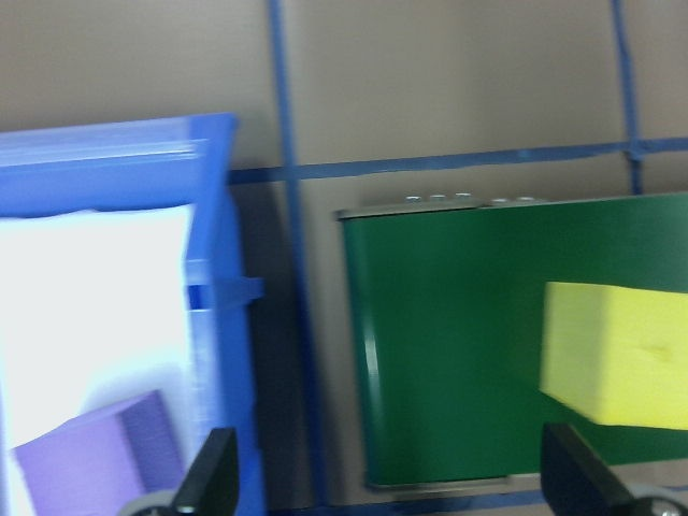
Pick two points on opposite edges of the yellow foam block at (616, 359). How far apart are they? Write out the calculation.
Actual size ≈ 6.9 cm
Opposite edges: (612, 423), (621, 287)
Apparent size = √((621 − 612)² + (423 − 287)²) = 136 px
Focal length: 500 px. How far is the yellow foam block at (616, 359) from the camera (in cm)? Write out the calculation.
Distance = focal length × actual size / apparent size = 500 × 6.9 / 136 = 25.4 cm
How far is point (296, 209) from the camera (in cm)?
34.6
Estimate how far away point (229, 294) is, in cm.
27.6
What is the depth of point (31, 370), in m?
0.31
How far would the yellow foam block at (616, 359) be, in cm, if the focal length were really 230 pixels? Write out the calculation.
Distance = focal length × actual size / apparent size = 230 × 6.9 / 136 = 11.7 cm
